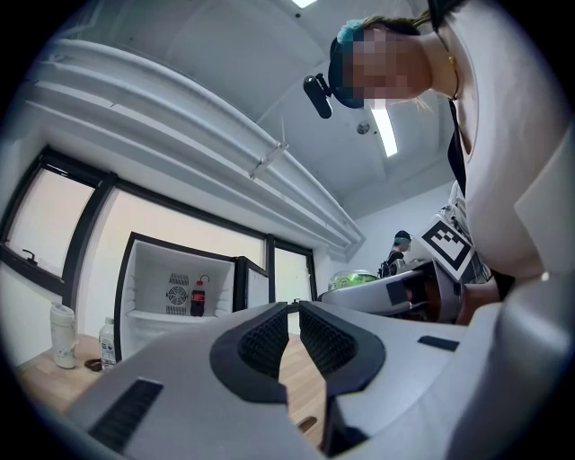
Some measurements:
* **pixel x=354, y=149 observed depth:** 85.4 in
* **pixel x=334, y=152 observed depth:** 87.7 in
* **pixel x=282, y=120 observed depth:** 66.8 in
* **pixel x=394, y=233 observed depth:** 88.5 in
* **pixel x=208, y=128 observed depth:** 27.8 in
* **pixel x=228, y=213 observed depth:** 49.2 in
